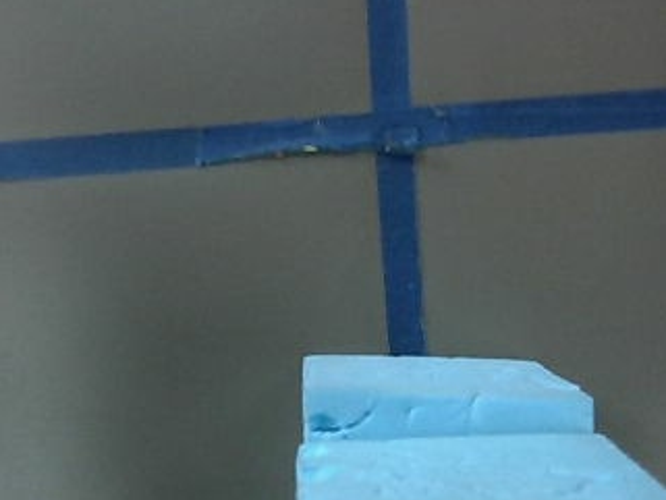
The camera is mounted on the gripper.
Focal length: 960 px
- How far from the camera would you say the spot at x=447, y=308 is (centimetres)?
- 25cm
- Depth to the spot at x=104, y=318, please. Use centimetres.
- 25cm
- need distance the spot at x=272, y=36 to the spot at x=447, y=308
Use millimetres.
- 81mm
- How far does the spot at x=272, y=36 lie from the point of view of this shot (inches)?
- 10in
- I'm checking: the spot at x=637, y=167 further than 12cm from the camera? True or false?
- true
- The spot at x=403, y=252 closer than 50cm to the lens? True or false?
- true
